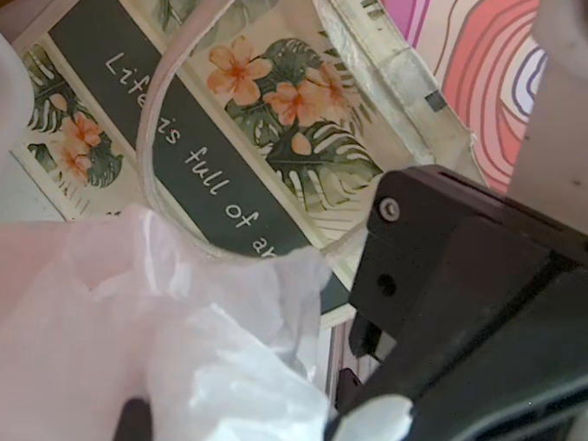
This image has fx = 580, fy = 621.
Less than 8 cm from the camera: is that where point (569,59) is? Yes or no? no
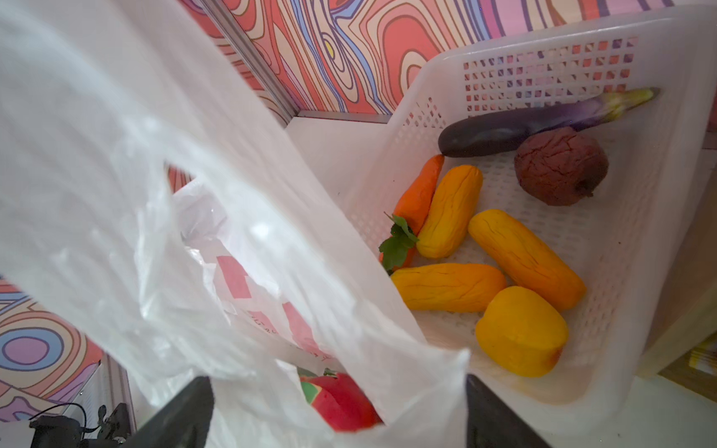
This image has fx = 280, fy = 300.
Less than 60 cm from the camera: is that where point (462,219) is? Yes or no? yes
